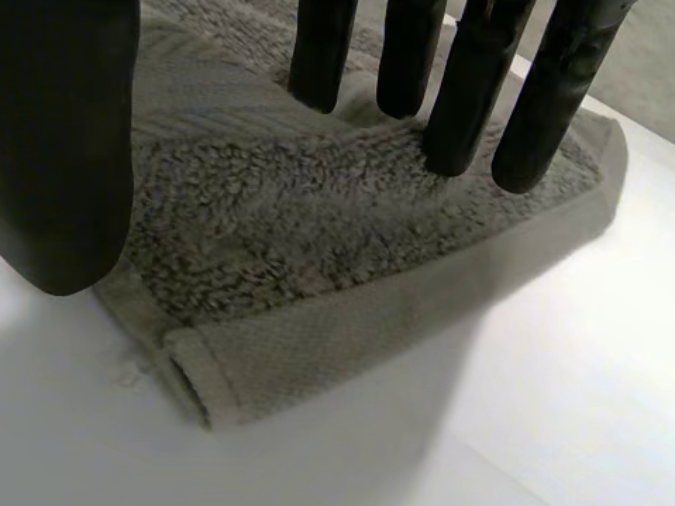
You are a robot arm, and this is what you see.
[request] Camera distance of the spot at (626,58)? In inches, please.
[reply] Maybe 21.3 in.
[request] Camera distance of the spot at (660,434)? In inches, please.
[reply] Maybe 5.9 in.
[request] Camera distance of the spot at (653,88)? In inches, please.
[reply] Maybe 21.3 in.
